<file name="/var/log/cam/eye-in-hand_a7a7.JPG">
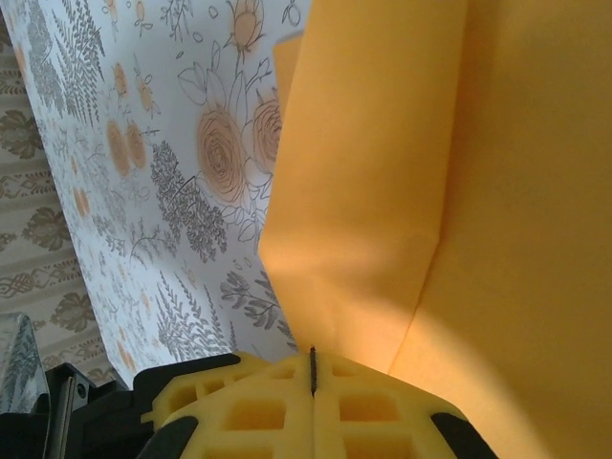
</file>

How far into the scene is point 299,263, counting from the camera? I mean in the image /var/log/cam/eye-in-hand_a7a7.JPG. roughly 12.3 cm
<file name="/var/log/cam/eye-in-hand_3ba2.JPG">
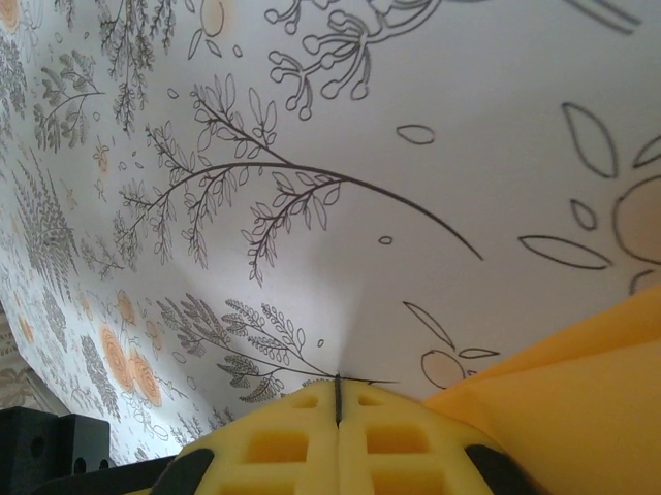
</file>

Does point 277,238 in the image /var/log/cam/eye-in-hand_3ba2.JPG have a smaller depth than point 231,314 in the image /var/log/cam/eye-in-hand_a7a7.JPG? yes
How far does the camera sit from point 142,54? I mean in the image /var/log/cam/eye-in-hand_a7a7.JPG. roughly 19.1 cm
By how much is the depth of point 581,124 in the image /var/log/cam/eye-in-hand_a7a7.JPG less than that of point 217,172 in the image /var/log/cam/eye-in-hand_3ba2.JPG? 4.2 cm
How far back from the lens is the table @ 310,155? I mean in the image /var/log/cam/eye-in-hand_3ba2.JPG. roughly 8.1 cm
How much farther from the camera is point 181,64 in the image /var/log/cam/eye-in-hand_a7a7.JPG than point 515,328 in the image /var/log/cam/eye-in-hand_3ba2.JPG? 10.2 cm
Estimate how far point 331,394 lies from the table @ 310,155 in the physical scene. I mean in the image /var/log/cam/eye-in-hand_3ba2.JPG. roughly 4.9 cm
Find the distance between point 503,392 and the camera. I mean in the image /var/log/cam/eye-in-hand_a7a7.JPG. roughly 8.8 cm
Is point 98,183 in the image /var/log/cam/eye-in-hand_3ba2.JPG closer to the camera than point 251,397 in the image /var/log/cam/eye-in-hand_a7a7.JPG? no
